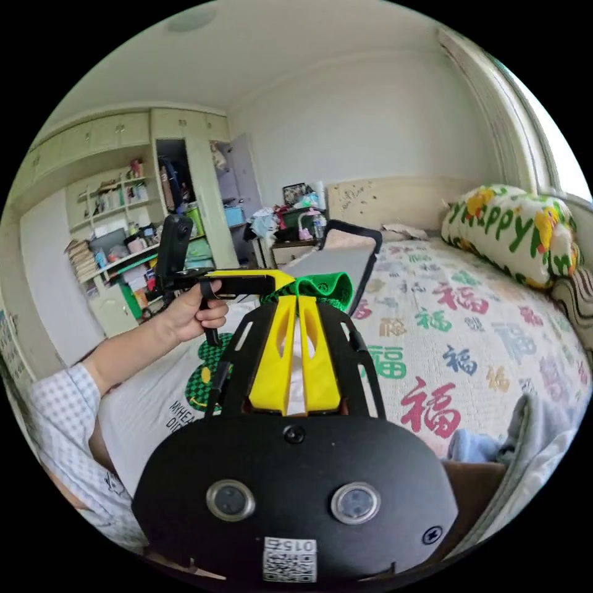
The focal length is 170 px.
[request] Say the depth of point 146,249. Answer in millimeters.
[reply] Approximately 1381mm.
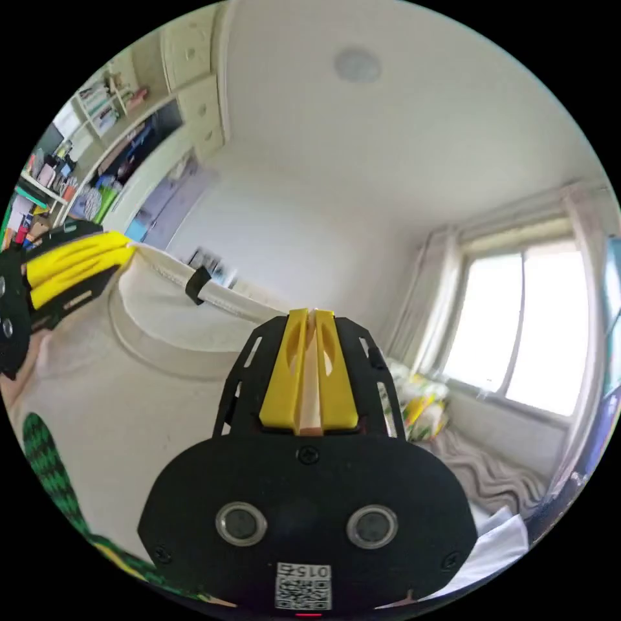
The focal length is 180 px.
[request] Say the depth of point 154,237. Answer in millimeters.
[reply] Approximately 1668mm.
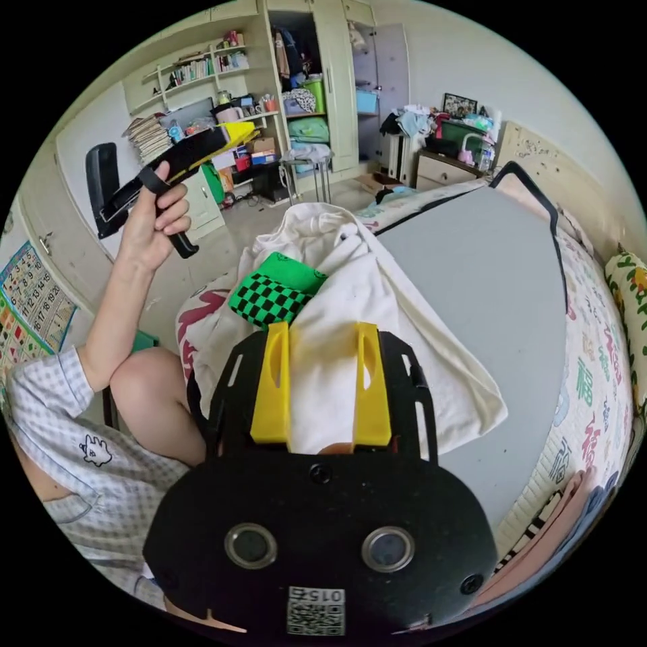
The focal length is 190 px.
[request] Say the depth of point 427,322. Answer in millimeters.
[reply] Approximately 213mm.
